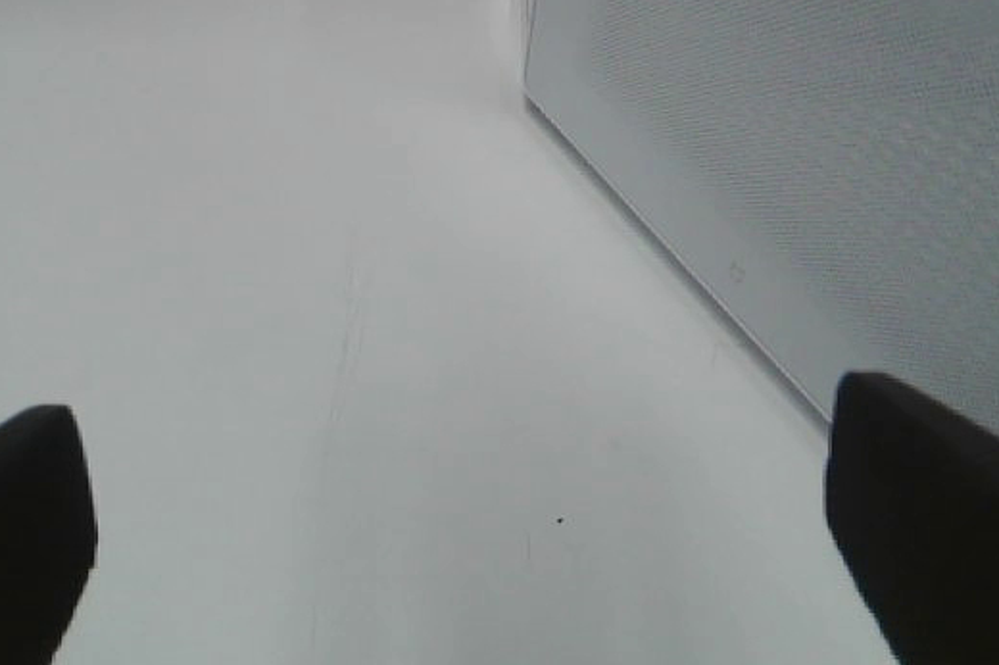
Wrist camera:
Seen from the wrist camera, the microwave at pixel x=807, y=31 is offset from the fingertips by 126 millimeters right.
Counting only the direction the gripper points, the microwave is ahead of the jaw tips by 241 millimeters.
